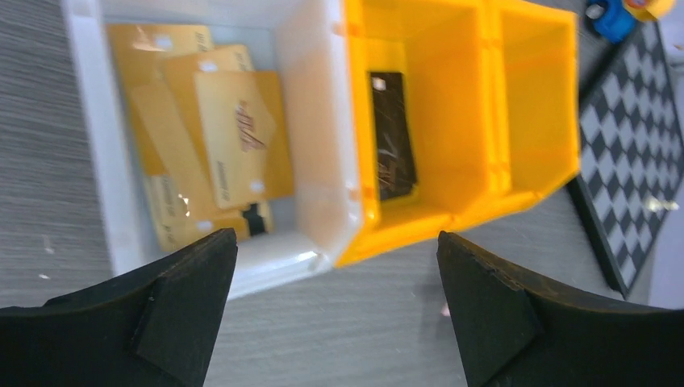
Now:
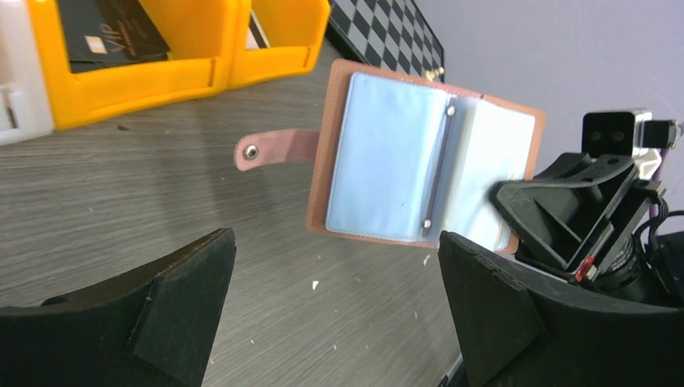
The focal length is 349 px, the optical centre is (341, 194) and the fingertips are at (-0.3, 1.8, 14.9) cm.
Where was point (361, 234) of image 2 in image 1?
out of view
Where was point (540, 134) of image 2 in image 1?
out of view
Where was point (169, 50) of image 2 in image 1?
[417, 182]
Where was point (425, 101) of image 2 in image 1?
out of view
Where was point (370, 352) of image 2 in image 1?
out of view
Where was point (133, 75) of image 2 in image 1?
[401, 231]
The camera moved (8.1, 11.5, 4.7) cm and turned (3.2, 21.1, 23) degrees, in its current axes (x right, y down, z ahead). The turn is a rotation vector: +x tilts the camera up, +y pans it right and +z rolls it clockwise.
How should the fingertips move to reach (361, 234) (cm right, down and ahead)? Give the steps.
Match in image 1: out of view, so can't triangulate
Estimated depth ≈ 20.8 cm
Right of the camera = (x - centre x) · depth / focal length = (361 - 341) · 20.8 / 349 = 1.2 cm
Down from the camera = (y - centre y) · depth / focal length = (234 - 194) · 20.8 / 349 = 2.4 cm
From the fingertips = (right, down, depth) - fingertips = (1.2, 2.4, 20.8) - (-0.3, 1.8, 14.9) = (1.5, 0.6, 5.9) cm
Would closing now pinch that exact spot? no
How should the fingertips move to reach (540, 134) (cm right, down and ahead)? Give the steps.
Match in image 1: out of view, so can't triangulate
Estimated depth ≈ 24.1 cm
Right of the camera = (x - centre x) · depth / focal length = (540 - 341) · 24.1 / 349 = 13.7 cm
Down from the camera = (y - centre y) · depth / focal length = (134 - 194) · 24.1 / 349 = -4.1 cm
From the fingertips = (right, down, depth) - fingertips = (13.7, -4.1, 24.1) - (-0.3, 1.8, 14.9) = (14.0, -5.9, 9.2) cm
Would closing now pinch that exact spot? no
